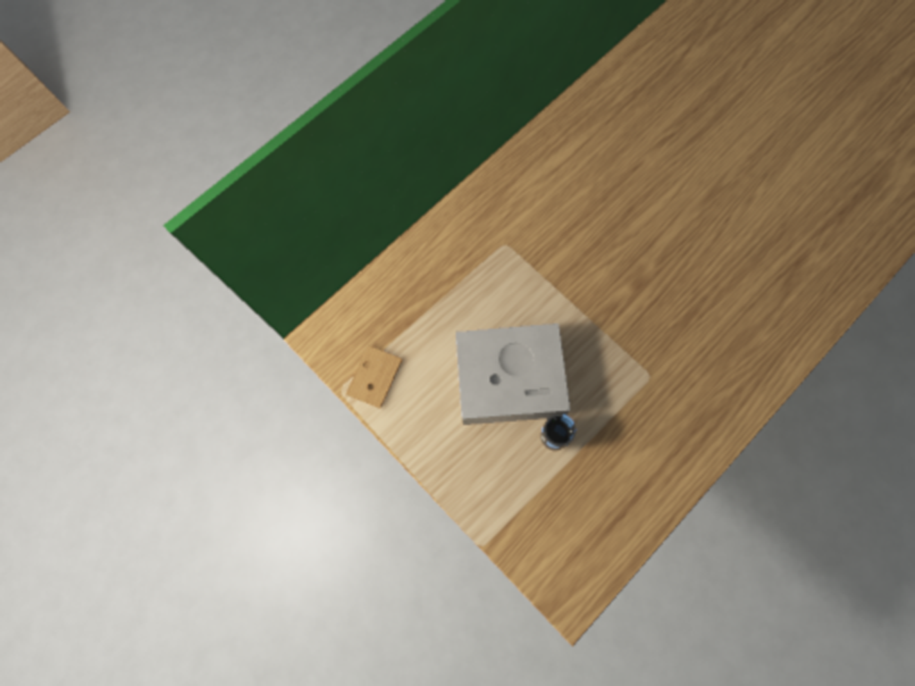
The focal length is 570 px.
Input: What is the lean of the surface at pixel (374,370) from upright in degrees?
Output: 88°
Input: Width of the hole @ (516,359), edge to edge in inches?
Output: 2.1 inches
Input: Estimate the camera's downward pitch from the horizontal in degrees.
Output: 72°
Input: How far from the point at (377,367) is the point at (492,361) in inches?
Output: 7.6 inches
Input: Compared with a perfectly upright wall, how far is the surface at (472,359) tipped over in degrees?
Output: 90°
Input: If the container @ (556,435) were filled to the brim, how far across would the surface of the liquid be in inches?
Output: 1.6 inches
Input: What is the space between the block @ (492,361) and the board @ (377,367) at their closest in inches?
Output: 3.6 inches
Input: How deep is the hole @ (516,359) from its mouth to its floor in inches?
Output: 0.2 inches
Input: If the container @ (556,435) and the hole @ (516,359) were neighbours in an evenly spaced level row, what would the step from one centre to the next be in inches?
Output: 5.0 inches
